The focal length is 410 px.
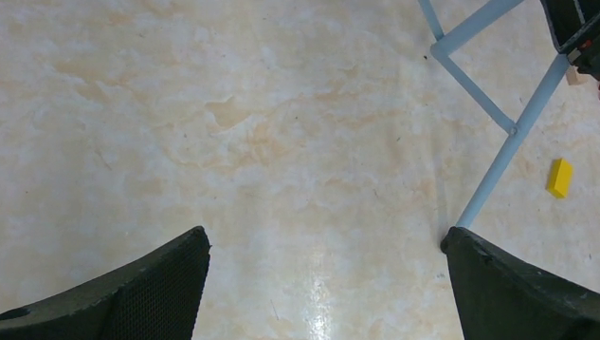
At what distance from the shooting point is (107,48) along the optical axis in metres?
0.368

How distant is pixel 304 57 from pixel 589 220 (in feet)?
1.504

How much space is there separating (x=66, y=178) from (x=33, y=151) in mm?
31

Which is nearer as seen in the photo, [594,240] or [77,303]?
[77,303]

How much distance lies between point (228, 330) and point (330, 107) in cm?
23.9

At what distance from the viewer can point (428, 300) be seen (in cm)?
42.7

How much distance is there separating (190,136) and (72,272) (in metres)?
0.144

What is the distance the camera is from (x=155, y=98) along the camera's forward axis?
0.373 m

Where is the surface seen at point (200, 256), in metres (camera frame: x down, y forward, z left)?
(0.030, 0.141, 0.034)

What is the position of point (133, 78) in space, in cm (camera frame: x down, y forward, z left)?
(-8.0, 37.0, 14.5)

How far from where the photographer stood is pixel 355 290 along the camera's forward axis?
0.400 m

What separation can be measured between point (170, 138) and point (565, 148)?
0.529 meters

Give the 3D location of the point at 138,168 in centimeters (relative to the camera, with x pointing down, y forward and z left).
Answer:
(-0.1, 35.5, 13.5)

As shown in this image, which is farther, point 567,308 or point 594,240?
point 594,240

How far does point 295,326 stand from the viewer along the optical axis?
37.2 cm

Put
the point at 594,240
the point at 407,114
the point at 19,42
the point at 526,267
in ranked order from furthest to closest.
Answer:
the point at 594,240
the point at 407,114
the point at 19,42
the point at 526,267

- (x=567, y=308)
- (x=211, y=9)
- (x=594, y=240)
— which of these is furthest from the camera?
(x=594, y=240)

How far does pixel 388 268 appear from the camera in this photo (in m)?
0.418

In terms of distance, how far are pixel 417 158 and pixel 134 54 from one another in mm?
307

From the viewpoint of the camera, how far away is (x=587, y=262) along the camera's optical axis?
526 millimetres

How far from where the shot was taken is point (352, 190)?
1.388 ft

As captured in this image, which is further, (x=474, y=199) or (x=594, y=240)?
(x=594, y=240)

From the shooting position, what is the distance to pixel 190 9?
40.3 cm
